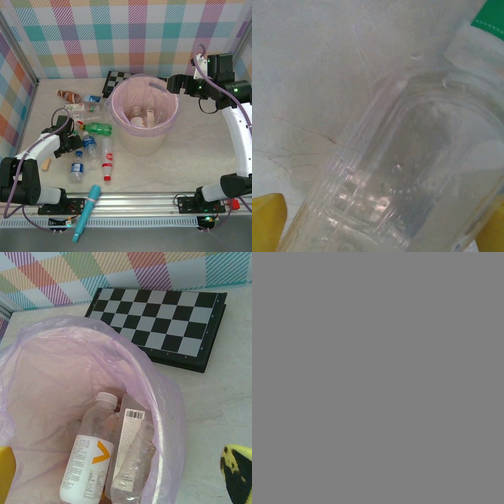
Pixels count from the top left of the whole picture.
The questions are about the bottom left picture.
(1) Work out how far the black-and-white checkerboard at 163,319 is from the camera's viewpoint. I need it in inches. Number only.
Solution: 19.6
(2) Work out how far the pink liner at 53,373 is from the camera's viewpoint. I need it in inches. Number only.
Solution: 12.5
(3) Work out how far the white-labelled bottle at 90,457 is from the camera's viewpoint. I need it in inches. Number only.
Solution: 12.5
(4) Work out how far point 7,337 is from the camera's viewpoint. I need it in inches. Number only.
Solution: 30.8
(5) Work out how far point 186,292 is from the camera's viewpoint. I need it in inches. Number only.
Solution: 19.7
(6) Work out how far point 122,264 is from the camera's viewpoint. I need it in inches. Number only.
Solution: 21.0
